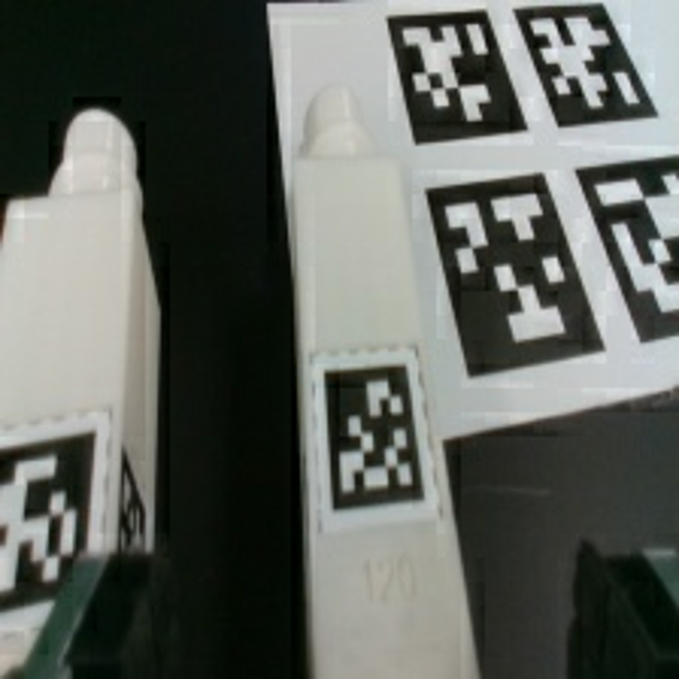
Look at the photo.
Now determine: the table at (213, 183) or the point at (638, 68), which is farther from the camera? point at (638, 68)
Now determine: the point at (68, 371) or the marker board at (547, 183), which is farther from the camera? marker board at (547, 183)
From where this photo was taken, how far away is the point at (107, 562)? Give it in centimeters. 7.4
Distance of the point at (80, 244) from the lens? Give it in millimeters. 121
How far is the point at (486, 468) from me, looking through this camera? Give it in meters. 0.141
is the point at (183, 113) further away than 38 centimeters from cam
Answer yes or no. No.
